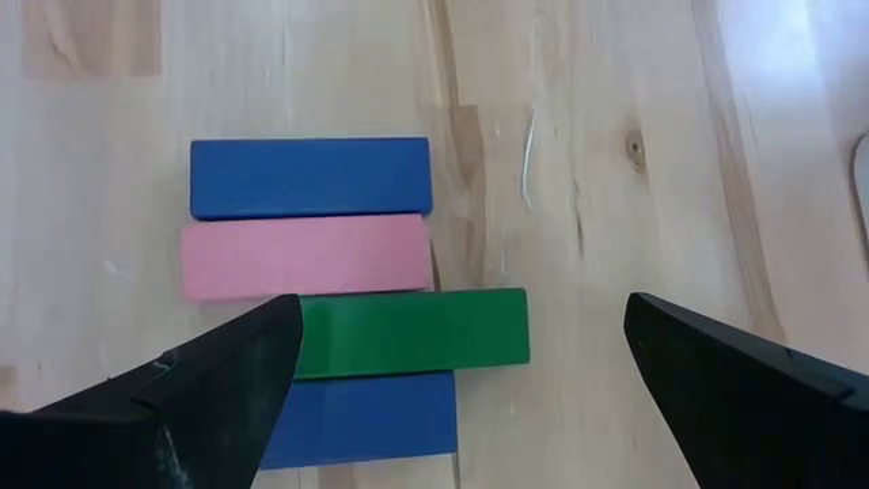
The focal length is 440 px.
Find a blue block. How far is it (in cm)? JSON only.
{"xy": [261, 178], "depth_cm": 13.6}
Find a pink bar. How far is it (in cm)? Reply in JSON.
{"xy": [318, 256], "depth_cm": 13.6}
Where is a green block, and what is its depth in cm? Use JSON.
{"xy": [417, 332], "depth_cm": 13.6}
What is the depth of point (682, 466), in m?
0.157
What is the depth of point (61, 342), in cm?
13.5
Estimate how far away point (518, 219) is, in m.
0.161
